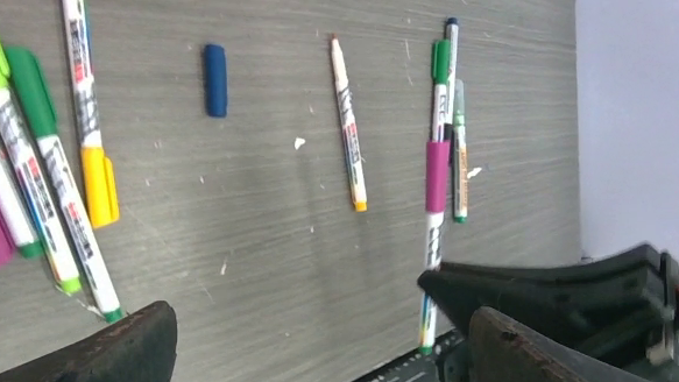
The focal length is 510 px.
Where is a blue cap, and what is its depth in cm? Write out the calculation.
Pixel: (214, 57)
Edge pixels: (213, 44), (217, 116)
Size in pixels = sqrt((217 - 213)^2 + (116 - 44)^2) = 72 px
Actual size ≈ 4.2 cm
Distance from the camera = focal length * actual size / size in pixels = 510 * 4.2 / 72 = 29.8 cm
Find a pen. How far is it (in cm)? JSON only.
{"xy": [26, 69], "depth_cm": 23.0}
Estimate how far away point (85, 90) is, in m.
0.249
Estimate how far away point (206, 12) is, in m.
0.302
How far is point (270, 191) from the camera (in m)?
0.342
